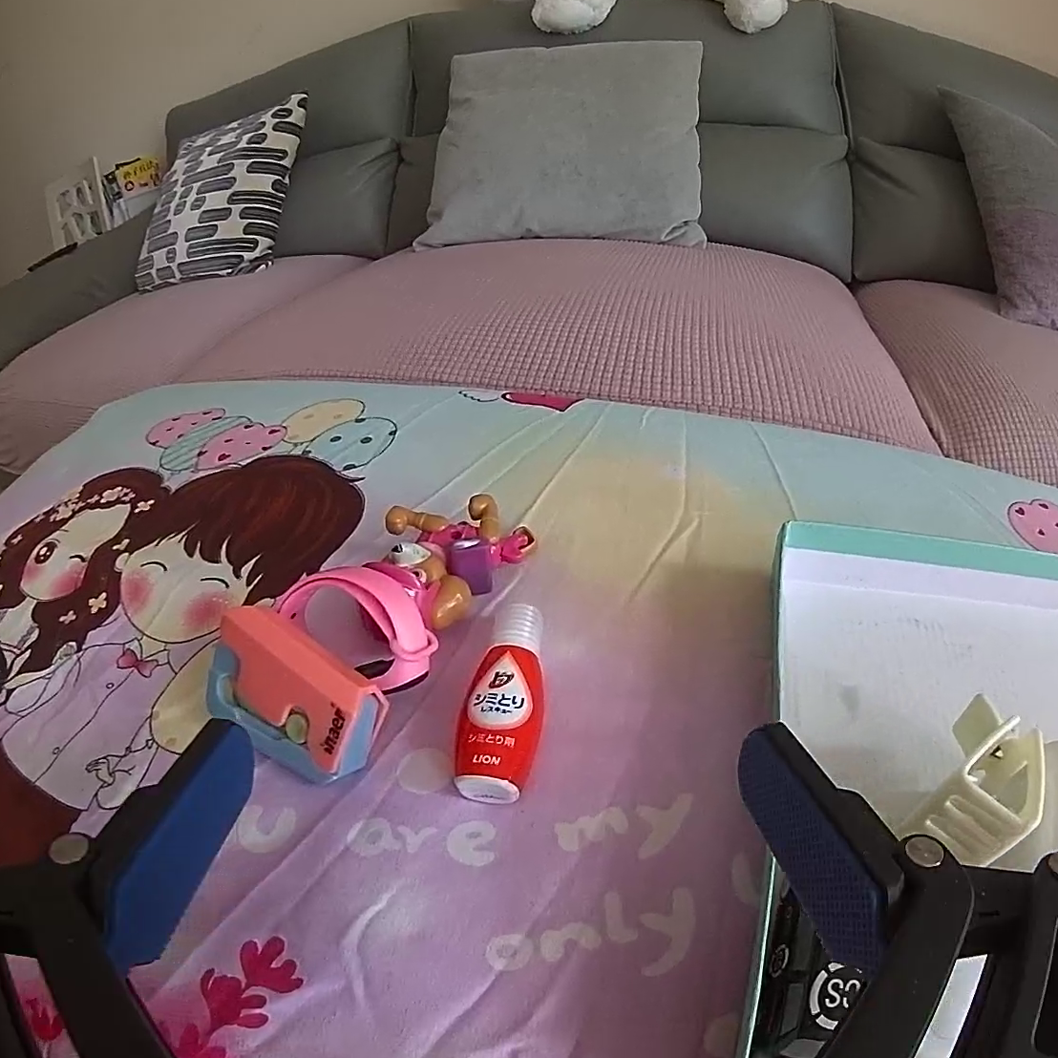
From the camera's view, which of the two is not the leftmost: the red bottle near (500, 705) or the dark toy car? The dark toy car
To widen the gap between the orange-and-blue block toy near (299, 699) and the dark toy car by nudging only the dark toy car, which side of the dark toy car do you touch, right or left, in the camera's view? Left
Which side of the orange-and-blue block toy near (299, 699), left or right from the camera's view, is nearer to the red bottle near (500, 705) for a hand to reach in? Right
Using a heat-style depth colormap where near is light and far is dark, would the red bottle near (500, 705) or the dark toy car be the darker patch? Answer the dark toy car or the red bottle near (500, 705). The red bottle
To get the teal-rimmed tray near (985, 627) more centred, should the arm rotate the camera a bit left? No
Suppose a cable pulls the dark toy car and the orange-and-blue block toy near (299, 699) toward the lens at the same speed. Does the orange-and-blue block toy near (299, 699) arrive first? No
